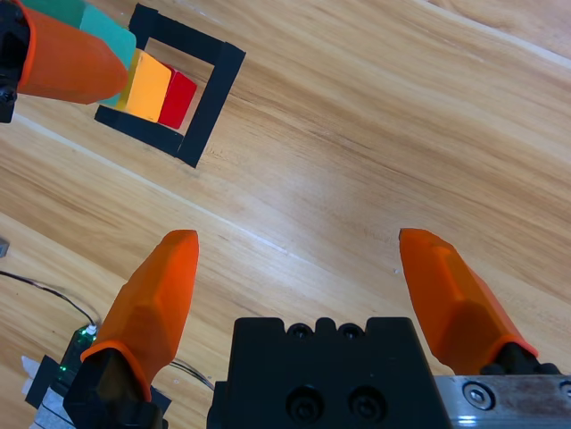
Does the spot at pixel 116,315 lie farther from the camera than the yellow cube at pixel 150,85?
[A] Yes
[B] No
B
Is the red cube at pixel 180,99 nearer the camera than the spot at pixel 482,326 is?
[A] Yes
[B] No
B
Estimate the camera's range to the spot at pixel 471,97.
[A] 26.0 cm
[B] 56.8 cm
A
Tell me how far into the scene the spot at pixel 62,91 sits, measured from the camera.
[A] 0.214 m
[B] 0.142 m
B
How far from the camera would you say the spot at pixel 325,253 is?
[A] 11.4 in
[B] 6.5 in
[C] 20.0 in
A
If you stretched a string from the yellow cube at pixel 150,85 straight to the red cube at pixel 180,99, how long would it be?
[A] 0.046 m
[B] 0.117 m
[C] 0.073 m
A
